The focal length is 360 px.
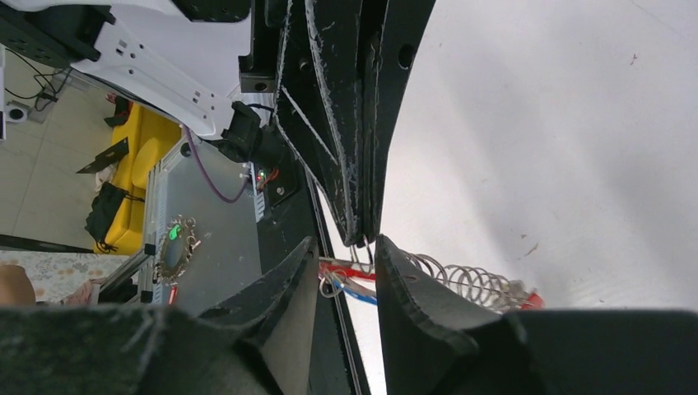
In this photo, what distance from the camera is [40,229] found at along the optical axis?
226.8 cm

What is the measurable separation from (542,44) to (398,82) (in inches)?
14.43

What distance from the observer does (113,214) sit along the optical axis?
7.534ft

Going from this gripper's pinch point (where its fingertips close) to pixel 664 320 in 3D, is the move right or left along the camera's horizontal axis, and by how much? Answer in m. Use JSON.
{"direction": "right", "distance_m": 0.030}

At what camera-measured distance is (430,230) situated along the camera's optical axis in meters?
0.431

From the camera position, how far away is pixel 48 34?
343 mm

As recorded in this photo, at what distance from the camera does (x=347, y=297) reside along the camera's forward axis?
0.477 m

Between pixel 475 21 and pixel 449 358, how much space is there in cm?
54.0

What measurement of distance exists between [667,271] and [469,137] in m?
0.231

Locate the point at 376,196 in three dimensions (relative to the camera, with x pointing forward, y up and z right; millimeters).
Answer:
(154, 2, 12)

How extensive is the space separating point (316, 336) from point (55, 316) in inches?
19.24

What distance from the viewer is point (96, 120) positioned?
2.839m

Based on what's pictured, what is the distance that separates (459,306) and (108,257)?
9.224 feet

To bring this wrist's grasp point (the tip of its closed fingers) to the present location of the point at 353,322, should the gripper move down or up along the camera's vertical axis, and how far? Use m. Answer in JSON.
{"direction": "down", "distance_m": 0.139}

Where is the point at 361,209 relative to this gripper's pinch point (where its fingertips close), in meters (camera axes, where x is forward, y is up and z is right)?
(0.005, 0.014, 0.007)

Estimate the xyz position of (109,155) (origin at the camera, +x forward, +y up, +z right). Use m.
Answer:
(2.524, 0.327, -1.716)

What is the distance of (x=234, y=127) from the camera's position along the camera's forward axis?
0.606m

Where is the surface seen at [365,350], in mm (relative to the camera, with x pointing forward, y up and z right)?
(434, -183, 20)

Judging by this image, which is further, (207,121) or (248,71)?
(207,121)

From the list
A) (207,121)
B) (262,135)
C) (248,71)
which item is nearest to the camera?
(248,71)

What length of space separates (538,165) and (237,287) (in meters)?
0.512

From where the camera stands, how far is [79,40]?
14.39 inches

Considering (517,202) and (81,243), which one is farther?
(81,243)

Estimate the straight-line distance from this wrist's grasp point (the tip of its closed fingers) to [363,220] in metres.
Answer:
0.014

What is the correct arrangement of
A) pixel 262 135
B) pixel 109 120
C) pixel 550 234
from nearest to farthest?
pixel 550 234
pixel 262 135
pixel 109 120

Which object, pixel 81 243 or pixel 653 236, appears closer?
pixel 653 236

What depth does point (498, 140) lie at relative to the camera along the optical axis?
41.1 centimetres
